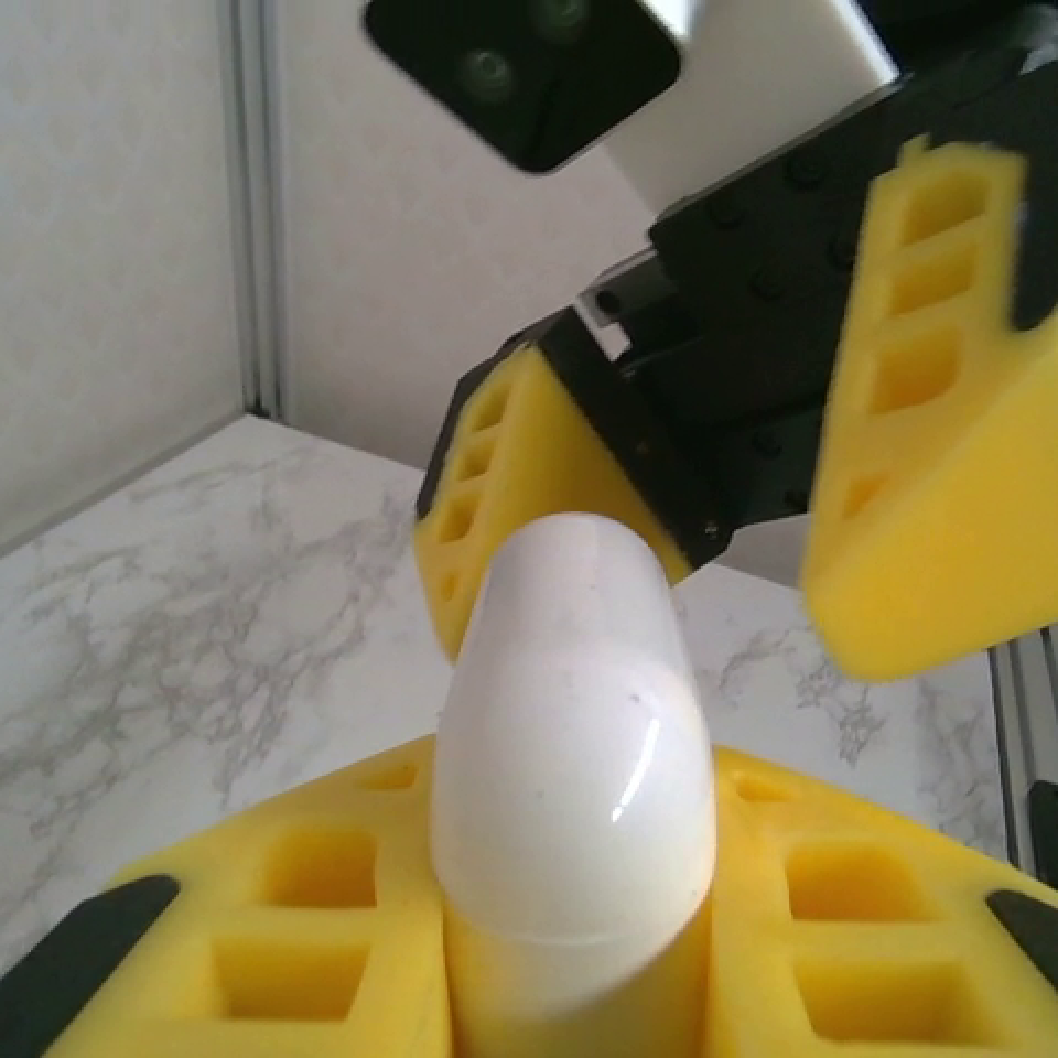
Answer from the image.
For this image, determine the depth of the case.
59 mm.
How wide is the case from the gripper's point of view?
21 mm.
